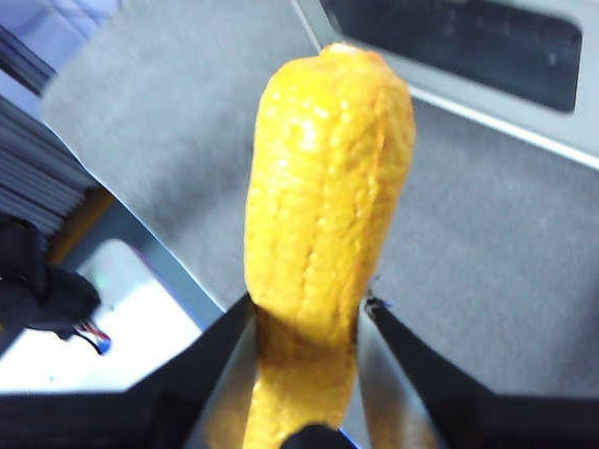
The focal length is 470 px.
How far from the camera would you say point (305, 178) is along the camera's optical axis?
104 millimetres

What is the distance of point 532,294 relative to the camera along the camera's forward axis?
34.5 centimetres

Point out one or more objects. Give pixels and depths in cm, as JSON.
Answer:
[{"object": "glossy yellow corn cob", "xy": [327, 196], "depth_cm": 10.5}]

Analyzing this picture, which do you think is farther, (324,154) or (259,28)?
(259,28)

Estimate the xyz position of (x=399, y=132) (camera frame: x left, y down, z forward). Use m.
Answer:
(-0.023, -0.021, 0.104)

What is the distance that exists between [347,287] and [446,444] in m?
0.048

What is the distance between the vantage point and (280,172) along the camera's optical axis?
0.106m

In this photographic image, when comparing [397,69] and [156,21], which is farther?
[156,21]

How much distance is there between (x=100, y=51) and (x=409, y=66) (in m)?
0.540

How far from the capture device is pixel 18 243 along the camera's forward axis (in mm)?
438

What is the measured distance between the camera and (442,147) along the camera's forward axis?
0.424m

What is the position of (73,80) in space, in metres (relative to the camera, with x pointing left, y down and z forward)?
(0.351, -0.225, 0.733)

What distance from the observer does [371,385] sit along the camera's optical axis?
4.48 inches

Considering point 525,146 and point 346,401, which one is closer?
point 346,401

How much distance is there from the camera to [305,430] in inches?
4.75

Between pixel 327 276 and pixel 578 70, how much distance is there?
0.246 metres

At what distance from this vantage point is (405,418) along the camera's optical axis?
0.090m

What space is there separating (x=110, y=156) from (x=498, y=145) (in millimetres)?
475
